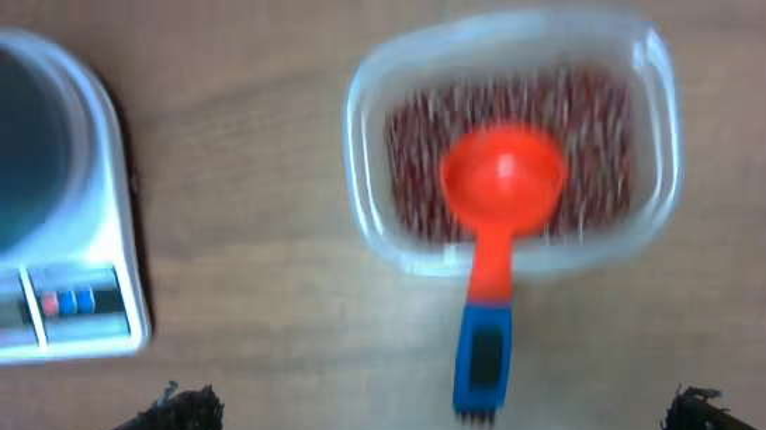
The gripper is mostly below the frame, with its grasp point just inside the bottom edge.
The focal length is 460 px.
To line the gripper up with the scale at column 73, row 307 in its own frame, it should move 26.1 centimeters to the left and 9.6 centimeters down.
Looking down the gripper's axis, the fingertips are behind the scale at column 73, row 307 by 19.6 centimeters.
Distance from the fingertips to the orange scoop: 18.7 centimeters.
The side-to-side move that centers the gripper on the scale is 26.1 centimeters to the left.
